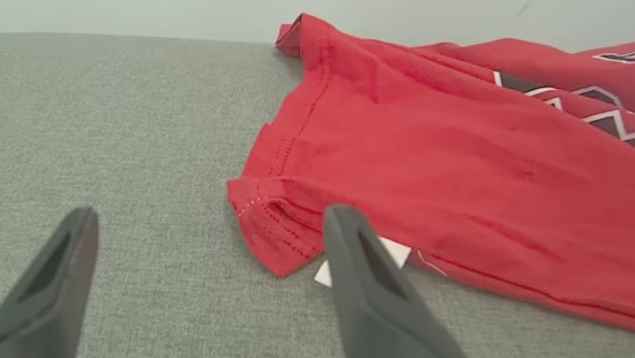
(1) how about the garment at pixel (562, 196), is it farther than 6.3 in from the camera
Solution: yes
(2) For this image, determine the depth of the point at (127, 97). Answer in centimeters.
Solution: Approximately 34.0 cm.
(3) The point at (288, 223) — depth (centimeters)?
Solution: Maybe 22.9 cm.
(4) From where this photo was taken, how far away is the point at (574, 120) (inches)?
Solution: 12.0 in from the camera.
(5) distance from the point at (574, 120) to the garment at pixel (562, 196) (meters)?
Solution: Just about 0.048 m.
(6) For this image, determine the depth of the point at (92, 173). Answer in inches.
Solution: The point at (92, 173) sits about 10.5 in away.
